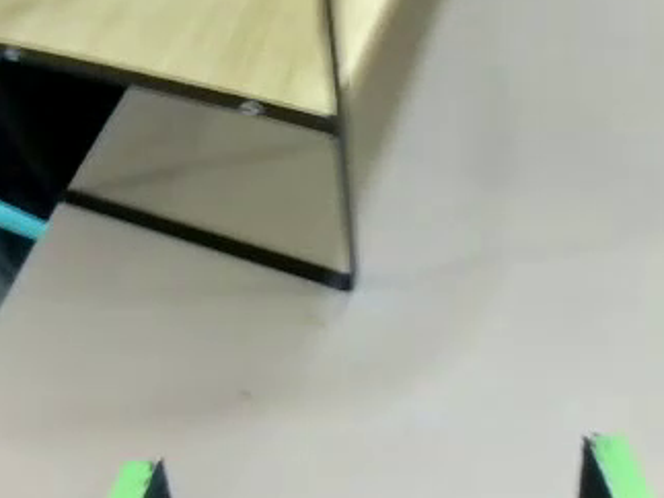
Looking at this photo, what's the depth of the spot at 636,278? No need to be exact. Spell it out.
Forty-two centimetres.
What's the z-distance of the spot at 274,175 from the camera? No need to be exact. Spell it out.
Forty-seven centimetres.
What distance separates the spot at 375,58 from the camera? No need to be exact. Spell it out.
Fifty-one centimetres.
